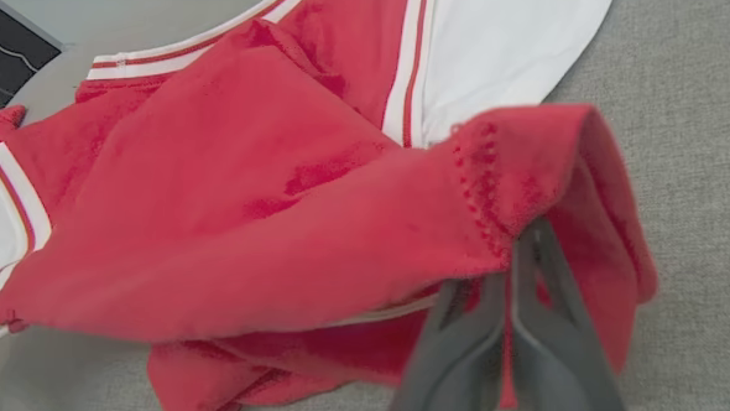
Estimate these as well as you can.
Question: For this image, determine the depth of the spot at (246, 52).
A: 29 centimeters B: 17 centimeters
Answer: A

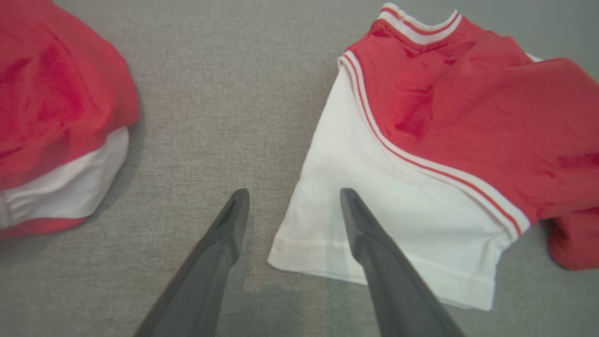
Question: For this image, determine the depth of the spot at (376, 93).
A: 8 centimeters B: 15 centimeters
Answer: B

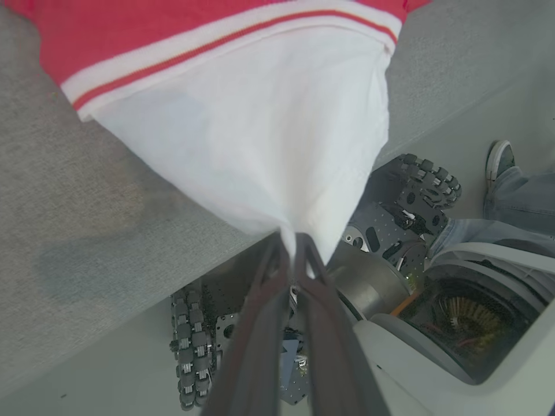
Question: For this image, determine the depth of the spot at (57, 234).
A: 17 centimeters B: 8 centimeters
Answer: A

